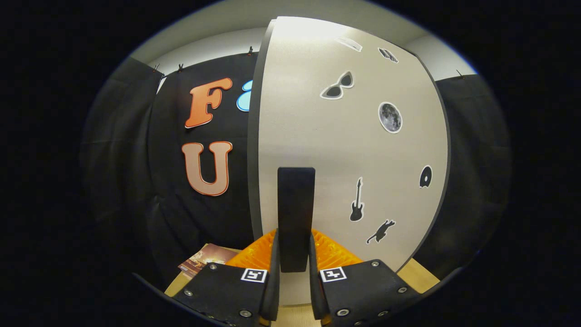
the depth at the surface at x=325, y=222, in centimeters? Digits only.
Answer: 17.1
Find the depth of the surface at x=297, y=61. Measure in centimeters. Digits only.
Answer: 14.3
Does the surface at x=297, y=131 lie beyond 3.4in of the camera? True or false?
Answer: True
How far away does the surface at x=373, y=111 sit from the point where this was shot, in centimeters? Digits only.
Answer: 15.6
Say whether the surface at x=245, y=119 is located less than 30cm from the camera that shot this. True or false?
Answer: False
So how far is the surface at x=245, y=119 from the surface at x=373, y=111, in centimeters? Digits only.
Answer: 62.8
